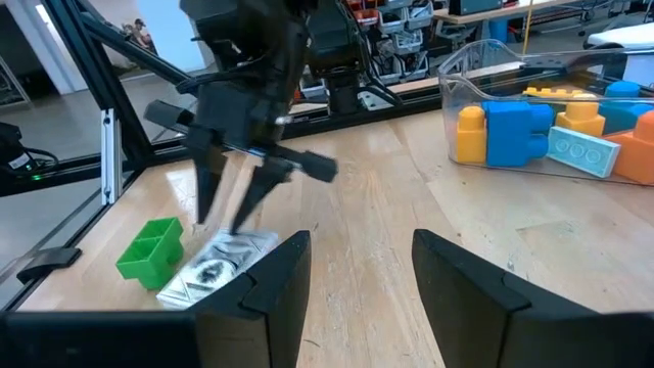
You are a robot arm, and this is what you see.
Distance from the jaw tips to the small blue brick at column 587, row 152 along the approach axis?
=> The small blue brick at column 587, row 152 is 8.3 inches ahead.
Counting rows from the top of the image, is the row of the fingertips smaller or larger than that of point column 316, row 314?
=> The row number is smaller for the fingertips.
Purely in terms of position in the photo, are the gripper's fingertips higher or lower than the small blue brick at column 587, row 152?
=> The gripper's fingertips are lower in the photo.
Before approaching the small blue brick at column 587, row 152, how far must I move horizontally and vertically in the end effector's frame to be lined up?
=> Shift 9.4 inches right and 1.0 inches down.
